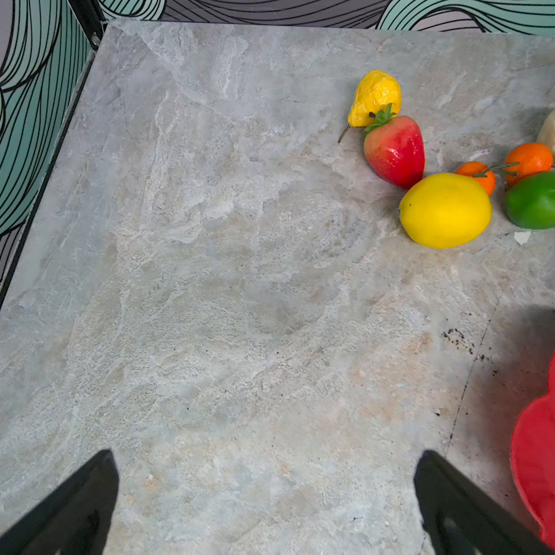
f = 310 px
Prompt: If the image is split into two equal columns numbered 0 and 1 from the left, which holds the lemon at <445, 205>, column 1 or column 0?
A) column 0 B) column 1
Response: B)

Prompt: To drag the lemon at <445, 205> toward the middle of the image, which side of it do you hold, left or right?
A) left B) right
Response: A)

